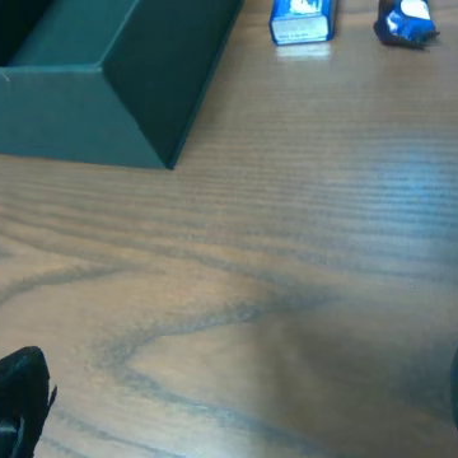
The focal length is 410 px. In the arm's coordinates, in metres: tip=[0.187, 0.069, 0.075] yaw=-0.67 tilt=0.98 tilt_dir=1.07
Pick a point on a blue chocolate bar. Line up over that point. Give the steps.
Blue chocolate bar: pixel (302, 23)
Going straight down, the gripper lands at: (297, 418)
Offset right in the image ≈ 0.020 m
Offset up in the image ≈ 0.228 m
Image right, in the arm's axes = (cos(yaw), sin(yaw)) = (cos(-0.67), sin(-0.67)) = (0.784, -0.621)
Image up, in the arm's axes = (-sin(yaw), cos(yaw)) = (0.621, 0.784)
Move = offset right × image right + offset up × image up = 0.020 × (0.784, -0.621) + 0.228 × (0.621, 0.784) = (0.157, 0.166) m
Goal = tip + move = (0.187, 0.069) + (0.157, 0.166) = (0.344, 0.235) m
Distance to move = √(0.157² + 0.166²) = 0.228 m
Lined up before moving (within 0.02 m)? 0.228 ≥ 0.02, so no
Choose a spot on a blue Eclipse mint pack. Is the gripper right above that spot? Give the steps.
Blue Eclipse mint pack: pixel (403, 26)
Going straight down, the gripper lands at: (297, 418)
Offset right in the image ≈ 0.076 m
Offset up in the image ≈ 0.200 m
Image right, in the arm's axes = (cos(yaw), sin(yaw)) = (cos(-0.67), sin(-0.67)) = (0.784, -0.621)
Image up, in the arm's axes = (-sin(yaw), cos(yaw)) = (0.621, 0.784)
Move = offset right × image right + offset up × image up = 0.076 × (0.784, -0.621) + 0.200 × (0.621, 0.784) = (0.184, 0.110) m
Goal = tip + move = (0.187, 0.069) + (0.184, 0.110) = (0.371, 0.179) m
Distance to move = √(0.184² + 0.110²) = 0.214 m
Lined up (within 0.02 m)? 0.214 ≥ 0.02, so no
